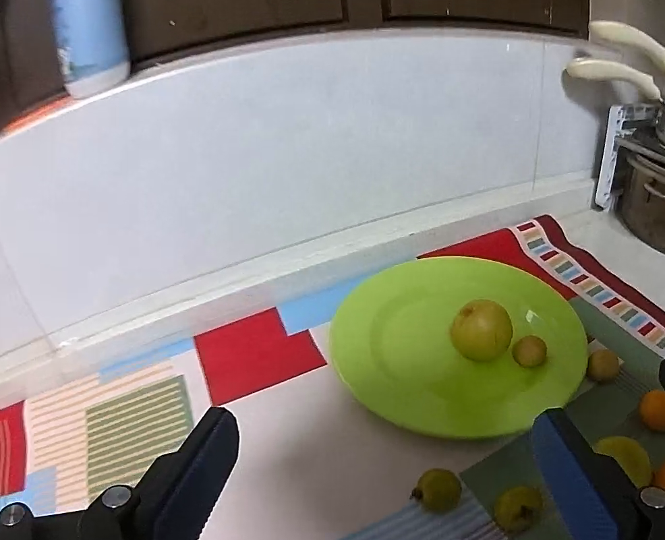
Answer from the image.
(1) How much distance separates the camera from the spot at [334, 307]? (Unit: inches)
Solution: ~16 in
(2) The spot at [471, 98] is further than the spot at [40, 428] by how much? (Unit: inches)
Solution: ~3 in
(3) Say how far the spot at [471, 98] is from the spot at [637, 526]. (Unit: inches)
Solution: ~17 in
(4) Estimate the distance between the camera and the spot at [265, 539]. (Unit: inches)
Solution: ~9 in
